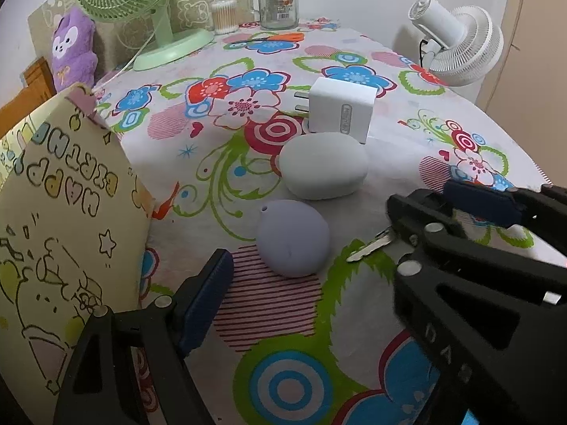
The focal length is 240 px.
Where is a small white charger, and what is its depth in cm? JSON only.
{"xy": [340, 106], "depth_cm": 16.0}
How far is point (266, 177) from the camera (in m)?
0.156
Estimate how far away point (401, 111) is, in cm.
21.0
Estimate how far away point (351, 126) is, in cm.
17.0
